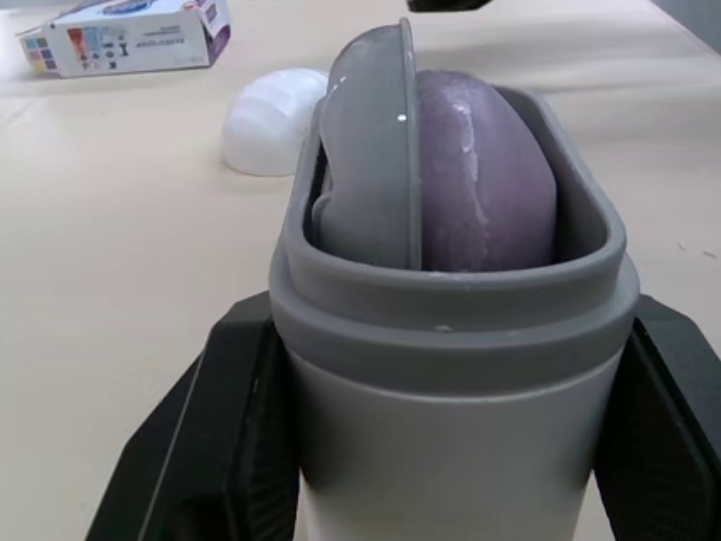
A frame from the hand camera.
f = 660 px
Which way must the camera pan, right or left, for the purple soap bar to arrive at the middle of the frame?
Right
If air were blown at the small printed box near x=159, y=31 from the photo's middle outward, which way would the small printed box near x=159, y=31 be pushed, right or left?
Left
